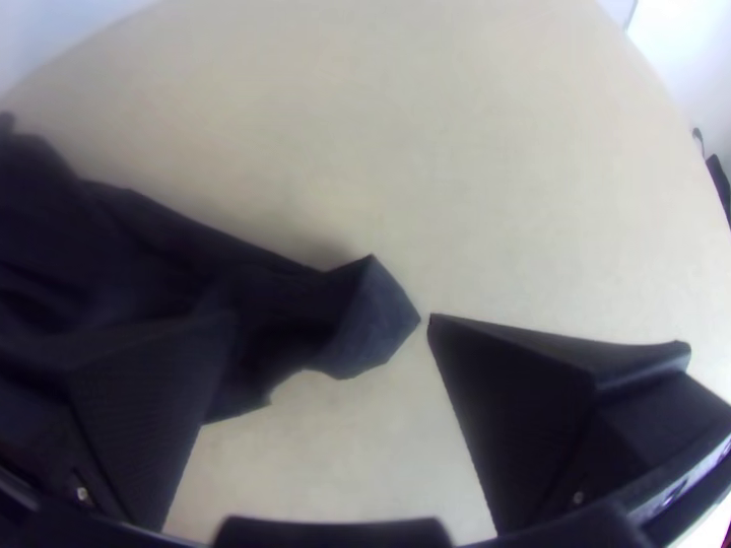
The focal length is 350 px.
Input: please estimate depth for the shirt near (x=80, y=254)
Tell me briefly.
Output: Around 16.5 centimeters.
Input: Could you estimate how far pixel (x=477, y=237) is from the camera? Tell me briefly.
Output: Close to 17.3 centimeters.
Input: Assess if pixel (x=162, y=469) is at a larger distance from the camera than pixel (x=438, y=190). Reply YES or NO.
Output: NO
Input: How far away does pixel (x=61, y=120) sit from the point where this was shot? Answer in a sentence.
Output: The depth is 25.2 centimeters.
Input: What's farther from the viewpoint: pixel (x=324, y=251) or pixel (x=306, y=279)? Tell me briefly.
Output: Pixel (x=324, y=251), by depth.
